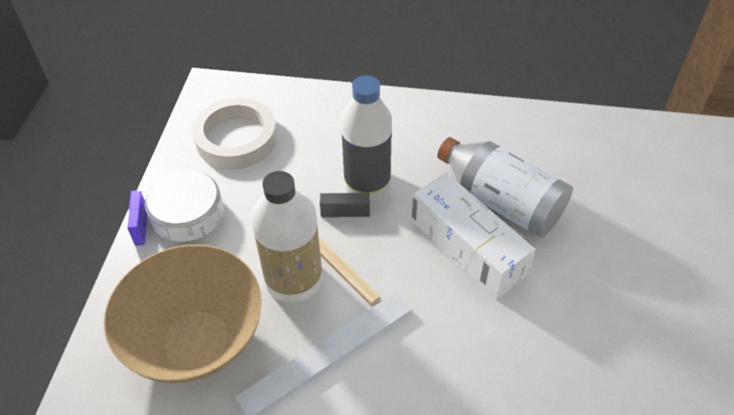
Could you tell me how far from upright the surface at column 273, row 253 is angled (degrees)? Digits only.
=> 0
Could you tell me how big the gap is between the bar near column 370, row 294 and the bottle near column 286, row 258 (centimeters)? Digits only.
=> 0.8
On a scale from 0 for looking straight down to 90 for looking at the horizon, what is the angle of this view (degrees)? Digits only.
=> 39
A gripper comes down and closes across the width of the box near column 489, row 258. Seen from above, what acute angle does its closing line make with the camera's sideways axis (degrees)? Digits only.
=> 38
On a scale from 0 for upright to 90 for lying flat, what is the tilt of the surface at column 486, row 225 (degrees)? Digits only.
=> 90
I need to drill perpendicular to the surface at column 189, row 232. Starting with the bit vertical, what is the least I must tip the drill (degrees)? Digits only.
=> 90
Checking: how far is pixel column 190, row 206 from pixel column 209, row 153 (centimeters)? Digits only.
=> 9.4
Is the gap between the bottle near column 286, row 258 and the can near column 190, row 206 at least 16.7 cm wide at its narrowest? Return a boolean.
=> false
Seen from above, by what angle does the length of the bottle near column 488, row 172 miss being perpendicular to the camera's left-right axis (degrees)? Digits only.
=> 49
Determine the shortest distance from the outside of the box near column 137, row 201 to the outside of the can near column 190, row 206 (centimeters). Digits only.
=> 0.4
